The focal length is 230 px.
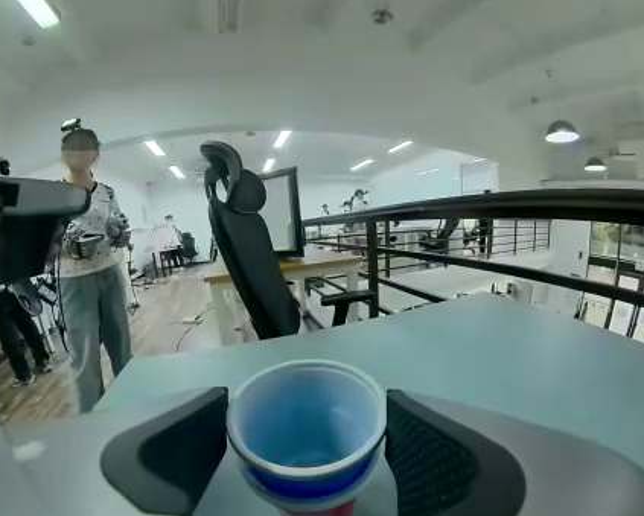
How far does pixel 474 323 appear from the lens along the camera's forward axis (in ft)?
1.276

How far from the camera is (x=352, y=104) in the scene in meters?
2.852

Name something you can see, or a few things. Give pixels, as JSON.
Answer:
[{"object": "person", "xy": [89, 279]}, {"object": "pale blue cup", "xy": [308, 425]}]

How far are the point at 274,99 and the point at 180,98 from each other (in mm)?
1099

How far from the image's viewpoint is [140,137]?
6.681ft

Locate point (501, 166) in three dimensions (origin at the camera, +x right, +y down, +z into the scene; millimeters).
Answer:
(3843, -2016, 4194)

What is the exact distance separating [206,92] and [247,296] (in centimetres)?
291.9

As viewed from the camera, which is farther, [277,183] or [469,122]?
[469,122]

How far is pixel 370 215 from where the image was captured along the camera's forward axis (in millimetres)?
1310

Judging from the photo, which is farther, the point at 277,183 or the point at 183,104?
the point at 183,104

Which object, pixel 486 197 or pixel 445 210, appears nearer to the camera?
pixel 486 197

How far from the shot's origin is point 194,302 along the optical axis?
3.132 meters

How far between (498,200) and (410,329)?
0.541 metres

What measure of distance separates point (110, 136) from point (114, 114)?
262mm

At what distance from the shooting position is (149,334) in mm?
2136

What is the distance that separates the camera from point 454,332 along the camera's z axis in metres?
0.363

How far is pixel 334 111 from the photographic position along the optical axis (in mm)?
2803

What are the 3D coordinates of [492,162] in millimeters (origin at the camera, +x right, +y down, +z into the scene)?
(3725, -2151, 4340)
